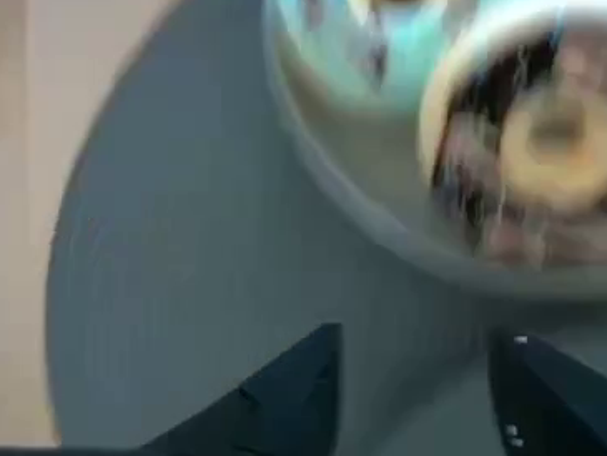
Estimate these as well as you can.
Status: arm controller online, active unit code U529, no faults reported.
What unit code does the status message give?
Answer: The unit code is U529.
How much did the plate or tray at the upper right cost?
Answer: Can't tell from the photo.
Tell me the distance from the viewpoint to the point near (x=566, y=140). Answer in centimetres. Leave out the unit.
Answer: 14.9
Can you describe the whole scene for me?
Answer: A blurry close-up shows a dark grey, rounded surface with a pale plate or tray at the upper right holding ring-shaped items, one cream and dark brown and another partly visible in light turquoise. Two dark gripper fingers reach in from the bottom edge. A beige area shows along the left side.
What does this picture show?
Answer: It shows a blurry view of colorful ring-shaped items on a pale plate or tray, resting on a dark grey rounded surface, with dark gripper fingers at the bottom.
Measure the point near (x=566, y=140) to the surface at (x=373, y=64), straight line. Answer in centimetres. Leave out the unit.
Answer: 6.2
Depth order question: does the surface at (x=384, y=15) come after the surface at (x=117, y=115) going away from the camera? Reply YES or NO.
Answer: NO.
